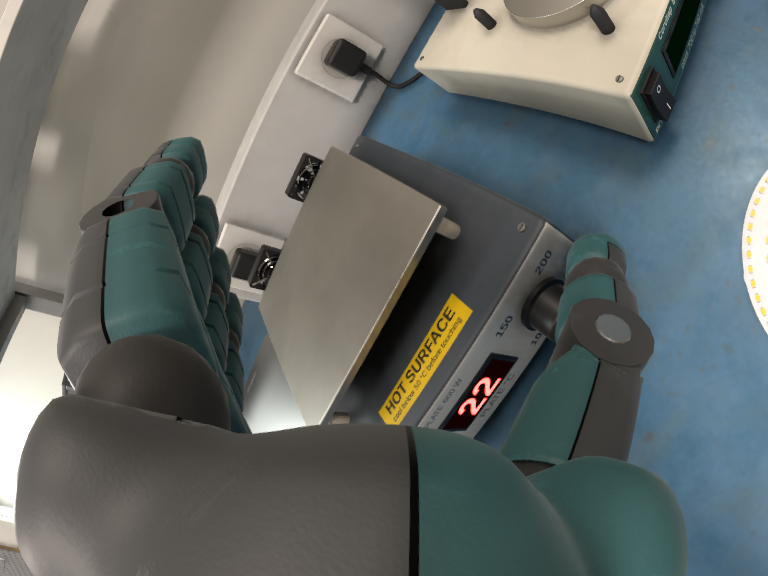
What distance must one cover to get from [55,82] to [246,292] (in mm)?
446

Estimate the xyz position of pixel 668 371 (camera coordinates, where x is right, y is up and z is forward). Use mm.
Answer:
(149, -44, 163)

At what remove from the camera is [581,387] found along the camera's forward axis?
3.56 inches

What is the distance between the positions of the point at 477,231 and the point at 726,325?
0.472 ft

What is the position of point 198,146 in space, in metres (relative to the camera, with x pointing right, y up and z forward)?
(-0.077, 0.058, 0.142)

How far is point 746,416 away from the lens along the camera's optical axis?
12.3 cm

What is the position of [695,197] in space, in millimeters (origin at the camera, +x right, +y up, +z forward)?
(174, 51, 165)

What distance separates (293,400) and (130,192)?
1.201 feet

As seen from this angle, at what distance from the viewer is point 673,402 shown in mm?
157

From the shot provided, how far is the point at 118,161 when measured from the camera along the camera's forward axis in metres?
0.480

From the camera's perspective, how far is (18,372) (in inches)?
20.55

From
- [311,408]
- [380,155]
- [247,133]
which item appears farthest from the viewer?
[247,133]

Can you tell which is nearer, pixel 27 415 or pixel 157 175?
pixel 157 175

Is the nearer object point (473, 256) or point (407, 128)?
point (473, 256)

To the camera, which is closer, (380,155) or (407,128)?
(380,155)

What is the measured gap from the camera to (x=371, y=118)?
0.471 metres

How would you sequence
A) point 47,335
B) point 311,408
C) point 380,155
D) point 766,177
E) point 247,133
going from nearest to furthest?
1. point 766,177
2. point 311,408
3. point 380,155
4. point 247,133
5. point 47,335

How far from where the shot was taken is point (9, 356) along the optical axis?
0.500 metres

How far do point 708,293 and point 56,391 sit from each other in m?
0.968

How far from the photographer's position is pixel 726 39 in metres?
0.145

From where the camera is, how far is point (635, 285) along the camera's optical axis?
0.619 ft

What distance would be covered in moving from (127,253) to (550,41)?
0.255 metres

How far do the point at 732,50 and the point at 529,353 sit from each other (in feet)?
0.803
